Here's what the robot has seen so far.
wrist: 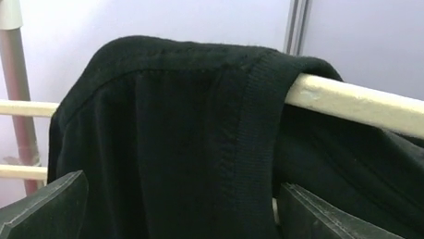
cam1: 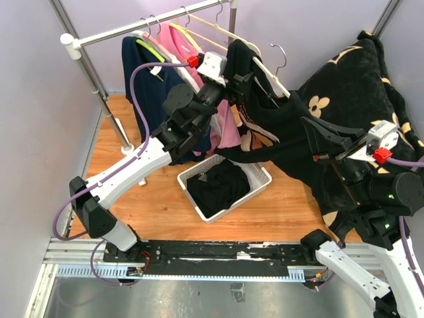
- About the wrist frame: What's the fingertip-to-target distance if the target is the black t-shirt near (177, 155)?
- 13 mm.
